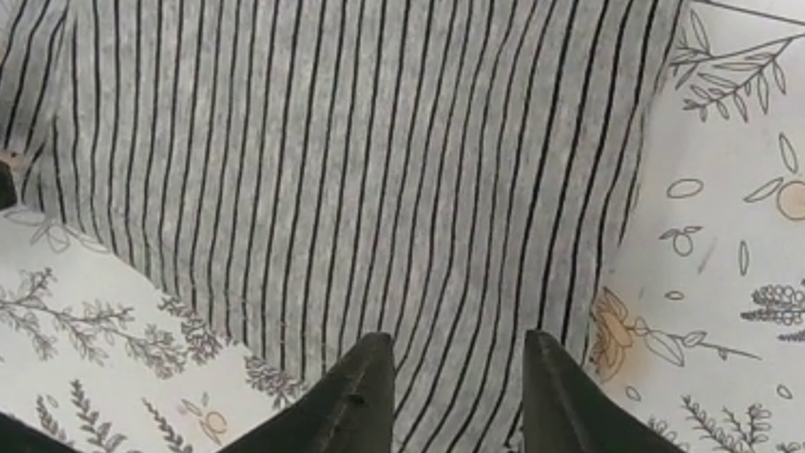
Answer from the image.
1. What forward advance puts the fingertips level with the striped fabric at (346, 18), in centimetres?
roughly 10.3 cm
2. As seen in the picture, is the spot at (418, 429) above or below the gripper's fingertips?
below
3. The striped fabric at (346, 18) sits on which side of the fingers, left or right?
left
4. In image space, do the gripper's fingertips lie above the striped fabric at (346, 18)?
no
